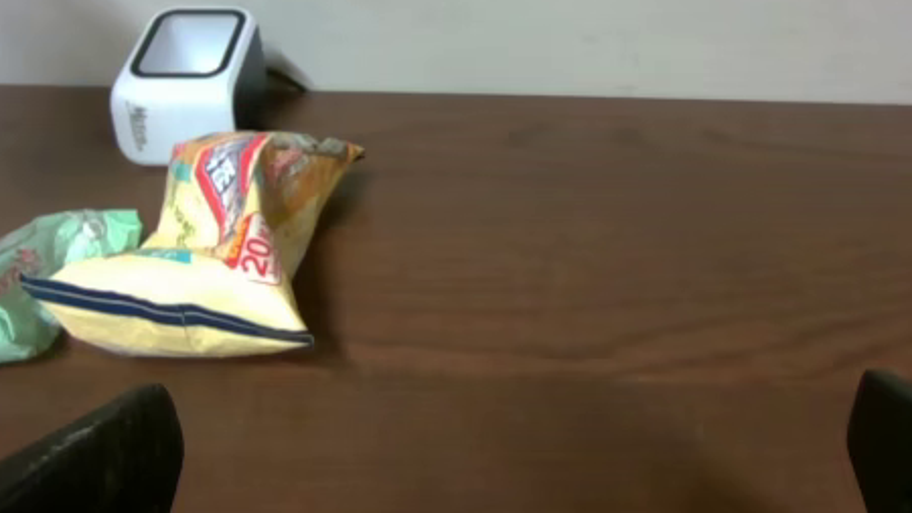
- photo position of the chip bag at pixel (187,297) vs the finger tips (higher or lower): higher
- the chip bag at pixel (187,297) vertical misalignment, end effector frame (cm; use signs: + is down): 8.7
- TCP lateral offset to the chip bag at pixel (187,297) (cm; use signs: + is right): -14.0
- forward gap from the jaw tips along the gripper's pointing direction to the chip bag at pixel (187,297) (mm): 172
